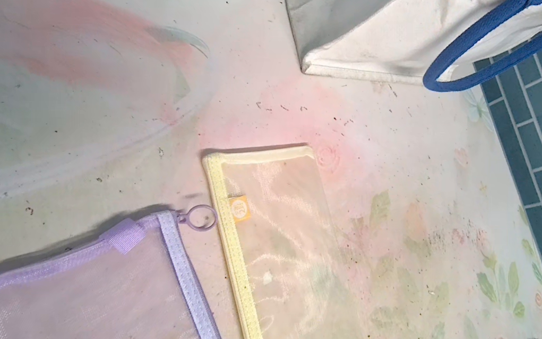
spatial distance point (29, 158) to point (10, 10) (cm): 10.4
straight-line distance point (23, 104) to point (192, 334) (cm): 19.5
nearer to lens (point (536, 128) / point (29, 158)): point (29, 158)
nearest pick (point (23, 104), point (209, 186)): point (23, 104)
spatial distance point (209, 186) to point (536, 128) (cm): 65.3
point (192, 334) distance from viewpoint (cm): 29.8
lens-to-point (167, 246) distance (cm): 30.0
